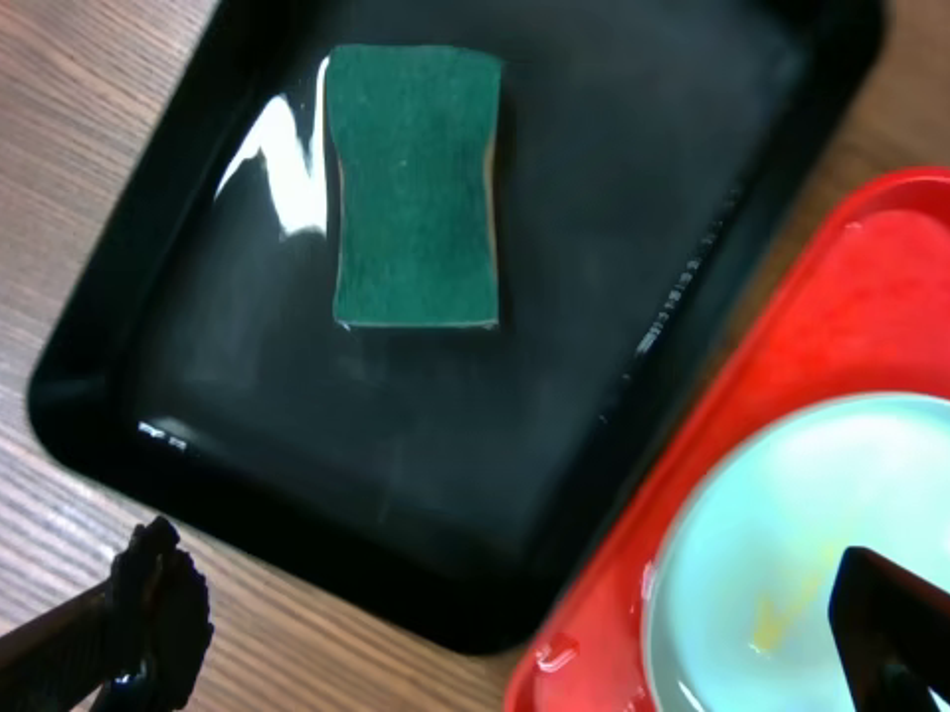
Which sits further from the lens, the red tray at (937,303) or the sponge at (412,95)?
the red tray
